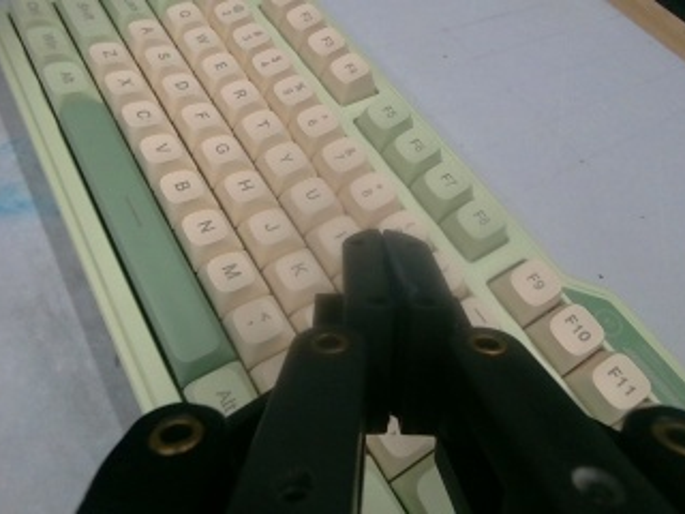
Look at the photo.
Operator: Is the width of the green space bar @ (185,326) shorter than 4 centimetres?
Robot: Yes.
Operator: Which way does the keyboard @ (236,144) have to go in the picture to reach the green space bar @ (185,326)? Up or down?
Robot: down
Operator: Moving the faint blue stain @ (3,189) toward the keyboard @ (236,144): is that a move to the left or to the right in this view?
Robot: right
